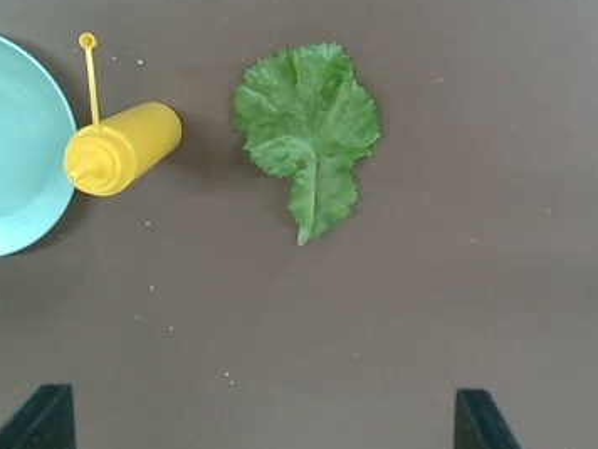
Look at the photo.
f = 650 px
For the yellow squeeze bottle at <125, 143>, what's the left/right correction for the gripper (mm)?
110 mm left
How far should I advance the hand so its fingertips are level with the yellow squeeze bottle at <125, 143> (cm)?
27.1 cm
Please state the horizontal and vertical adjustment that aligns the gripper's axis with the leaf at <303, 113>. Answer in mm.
6 mm right, 60 mm up
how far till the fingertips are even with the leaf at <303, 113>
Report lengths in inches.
15.3 in
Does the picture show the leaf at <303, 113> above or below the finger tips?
above
